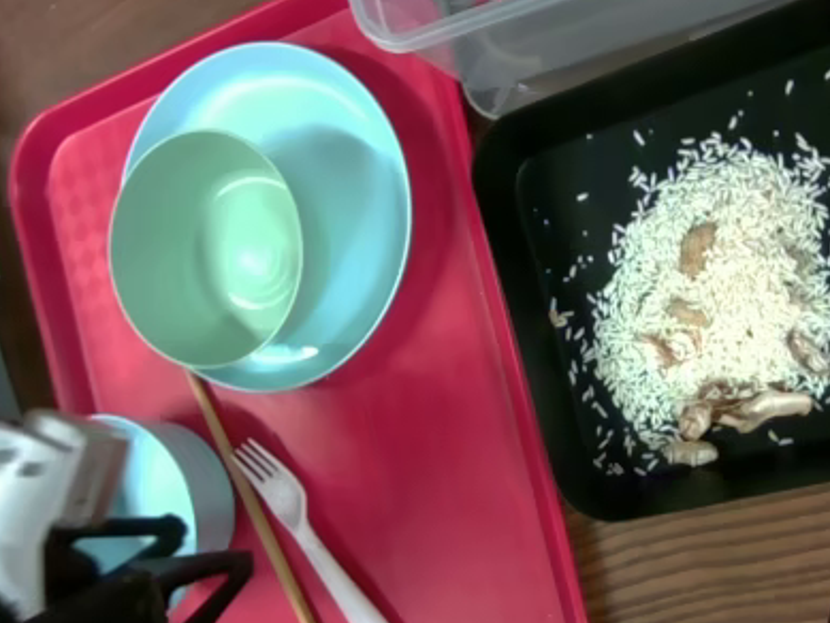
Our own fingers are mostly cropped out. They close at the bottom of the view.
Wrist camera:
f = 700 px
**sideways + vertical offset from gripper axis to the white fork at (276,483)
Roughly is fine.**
0.13 m left, 0.16 m down

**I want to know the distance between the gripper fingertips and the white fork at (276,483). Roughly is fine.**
Around 0.33 m

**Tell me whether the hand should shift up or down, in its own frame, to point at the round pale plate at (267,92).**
Up

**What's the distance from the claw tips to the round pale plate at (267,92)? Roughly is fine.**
Around 0.35 m

